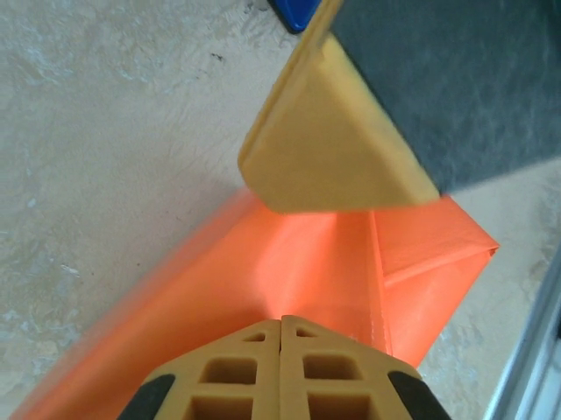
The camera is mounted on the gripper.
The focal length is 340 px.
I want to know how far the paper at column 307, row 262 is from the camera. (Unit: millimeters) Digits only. 96
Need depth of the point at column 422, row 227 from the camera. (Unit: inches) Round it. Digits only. 4
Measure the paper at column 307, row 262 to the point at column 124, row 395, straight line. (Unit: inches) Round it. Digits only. 2
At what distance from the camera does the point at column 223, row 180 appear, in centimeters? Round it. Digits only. 25
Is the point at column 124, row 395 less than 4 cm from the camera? No
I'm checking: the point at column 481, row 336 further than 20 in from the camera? No
